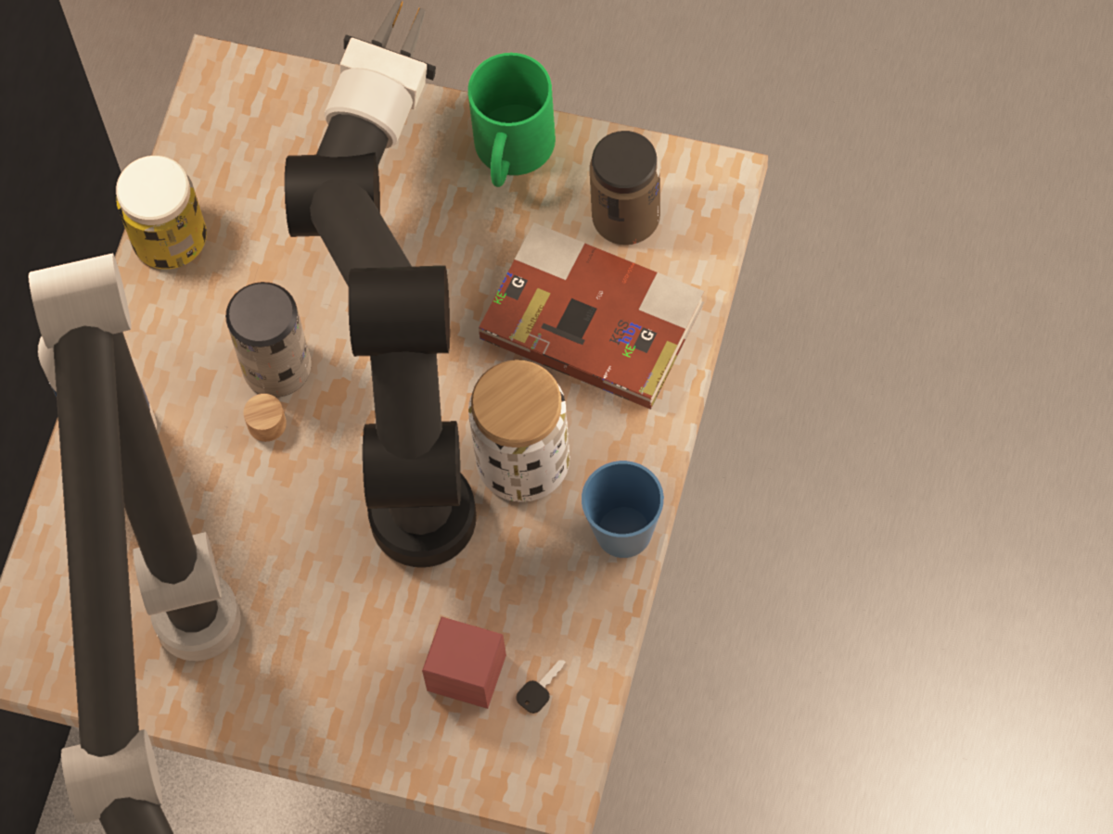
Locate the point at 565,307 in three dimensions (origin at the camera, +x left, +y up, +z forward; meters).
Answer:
(-0.008, 0.104, 2.788)

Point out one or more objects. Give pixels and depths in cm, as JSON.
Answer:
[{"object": "key", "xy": [538, 690], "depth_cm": 265.9}, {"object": "mug", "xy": [511, 115], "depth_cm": 289.6}]

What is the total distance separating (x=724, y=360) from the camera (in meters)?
3.80

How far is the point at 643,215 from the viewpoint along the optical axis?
2785 millimetres

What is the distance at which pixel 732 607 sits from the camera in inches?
144.13

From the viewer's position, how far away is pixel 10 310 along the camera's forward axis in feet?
10.01

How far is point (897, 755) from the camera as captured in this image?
3.58m

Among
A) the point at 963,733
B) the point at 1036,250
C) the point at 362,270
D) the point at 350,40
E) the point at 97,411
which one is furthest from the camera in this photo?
the point at 1036,250

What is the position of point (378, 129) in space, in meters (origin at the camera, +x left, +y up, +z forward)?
(0.165, 0.267, 2.730)

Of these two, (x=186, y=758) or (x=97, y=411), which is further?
(x=186, y=758)

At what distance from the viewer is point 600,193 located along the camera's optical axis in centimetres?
275.4

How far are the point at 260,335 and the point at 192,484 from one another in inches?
6.78

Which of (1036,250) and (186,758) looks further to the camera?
(1036,250)

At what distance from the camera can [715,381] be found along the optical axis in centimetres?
378.5

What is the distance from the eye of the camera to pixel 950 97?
393.8cm

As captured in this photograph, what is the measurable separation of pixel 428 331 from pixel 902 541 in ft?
4.36

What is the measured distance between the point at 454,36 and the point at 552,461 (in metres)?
1.45

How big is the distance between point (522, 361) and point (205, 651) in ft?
1.28
